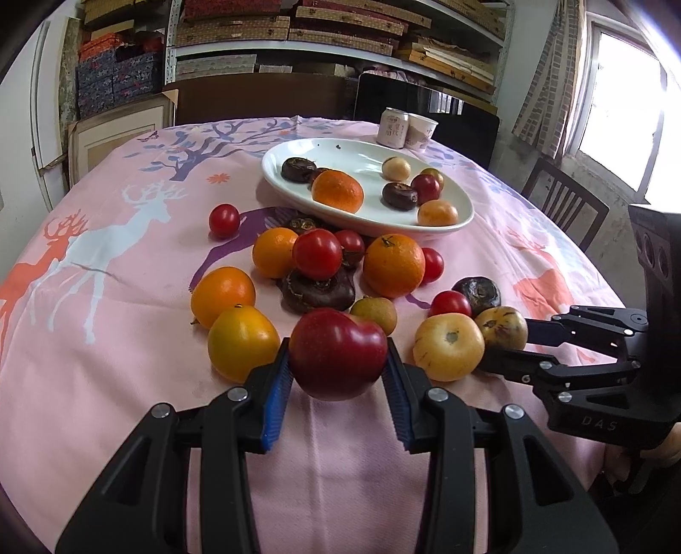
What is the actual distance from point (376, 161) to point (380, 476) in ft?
1.310

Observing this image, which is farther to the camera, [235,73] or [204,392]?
[235,73]

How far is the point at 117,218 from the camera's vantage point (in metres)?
0.203

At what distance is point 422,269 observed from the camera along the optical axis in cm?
17.6

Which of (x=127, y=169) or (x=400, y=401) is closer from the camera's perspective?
(x=400, y=401)

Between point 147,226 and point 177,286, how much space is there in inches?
3.86

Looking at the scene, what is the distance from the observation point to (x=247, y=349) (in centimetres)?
10.9

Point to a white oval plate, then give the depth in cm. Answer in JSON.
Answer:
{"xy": [370, 226], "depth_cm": 20.1}

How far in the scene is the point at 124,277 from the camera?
15.6cm

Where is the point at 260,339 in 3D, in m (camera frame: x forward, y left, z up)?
(0.113, 0.034, -0.027)

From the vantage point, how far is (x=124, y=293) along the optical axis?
14.7 centimetres

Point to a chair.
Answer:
[562,204]

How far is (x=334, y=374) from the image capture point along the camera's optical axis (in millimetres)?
93

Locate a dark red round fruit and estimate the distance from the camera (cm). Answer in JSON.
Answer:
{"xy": [339, 354], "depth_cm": 9.2}

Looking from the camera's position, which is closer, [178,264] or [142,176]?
[178,264]

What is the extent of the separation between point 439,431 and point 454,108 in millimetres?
1604

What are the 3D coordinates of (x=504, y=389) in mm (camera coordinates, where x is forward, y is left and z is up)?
(138, -112, -73)

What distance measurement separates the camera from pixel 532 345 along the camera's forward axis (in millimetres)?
171

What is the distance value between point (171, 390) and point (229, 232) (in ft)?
0.450

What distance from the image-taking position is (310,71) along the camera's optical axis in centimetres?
102.9
